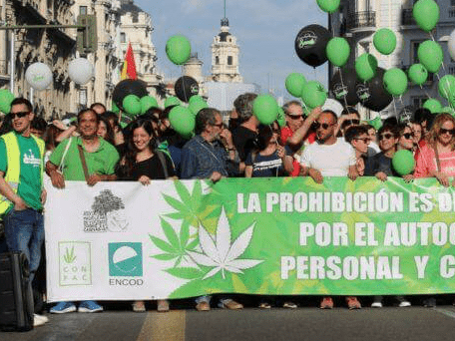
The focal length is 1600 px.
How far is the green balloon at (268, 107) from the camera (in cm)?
1489.8
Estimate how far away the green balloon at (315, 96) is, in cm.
1800.0
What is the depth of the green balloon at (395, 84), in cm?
1760.9
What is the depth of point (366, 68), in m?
18.750
